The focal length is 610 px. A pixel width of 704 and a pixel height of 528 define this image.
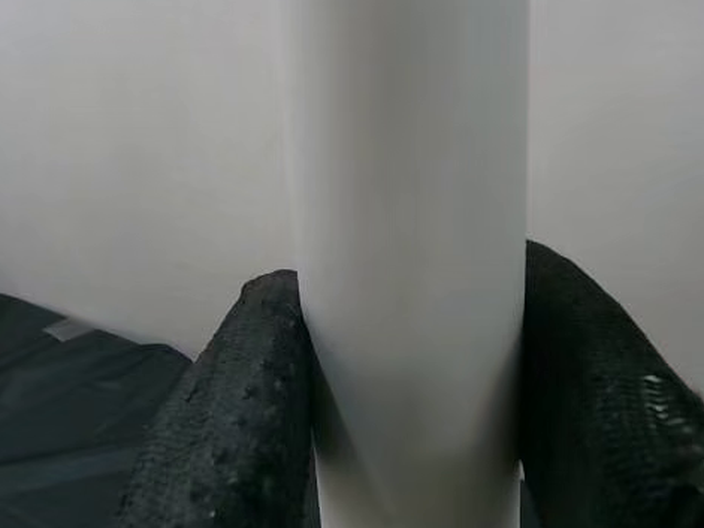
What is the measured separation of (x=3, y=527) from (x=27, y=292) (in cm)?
41.2

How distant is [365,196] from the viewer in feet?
0.215

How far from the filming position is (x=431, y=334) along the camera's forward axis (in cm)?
6.9

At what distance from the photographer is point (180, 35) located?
50.8cm

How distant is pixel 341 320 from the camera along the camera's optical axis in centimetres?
7.1

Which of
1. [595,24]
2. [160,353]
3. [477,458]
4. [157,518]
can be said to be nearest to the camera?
[157,518]

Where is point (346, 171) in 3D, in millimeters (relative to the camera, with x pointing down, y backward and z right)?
(-10, -66, -1)

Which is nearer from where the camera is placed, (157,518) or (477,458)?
(157,518)

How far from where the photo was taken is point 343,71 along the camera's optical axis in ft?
0.206

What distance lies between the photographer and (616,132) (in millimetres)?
383

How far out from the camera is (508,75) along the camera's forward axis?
0.065 metres

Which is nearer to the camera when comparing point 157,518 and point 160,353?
point 157,518

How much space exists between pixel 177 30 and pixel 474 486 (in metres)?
0.511

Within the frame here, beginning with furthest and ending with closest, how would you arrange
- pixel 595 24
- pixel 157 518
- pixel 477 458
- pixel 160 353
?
pixel 160 353, pixel 595 24, pixel 477 458, pixel 157 518

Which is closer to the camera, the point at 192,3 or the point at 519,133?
the point at 519,133

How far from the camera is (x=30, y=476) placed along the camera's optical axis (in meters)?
0.507

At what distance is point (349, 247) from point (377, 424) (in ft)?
0.072

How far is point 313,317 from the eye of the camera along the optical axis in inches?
2.95

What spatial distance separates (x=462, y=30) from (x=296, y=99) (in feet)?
0.064

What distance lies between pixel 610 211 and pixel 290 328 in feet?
1.240

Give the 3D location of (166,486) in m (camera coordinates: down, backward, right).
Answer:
(0.020, -0.057, -0.017)

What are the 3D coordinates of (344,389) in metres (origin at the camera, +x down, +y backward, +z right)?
(0.015, -0.075, -0.001)
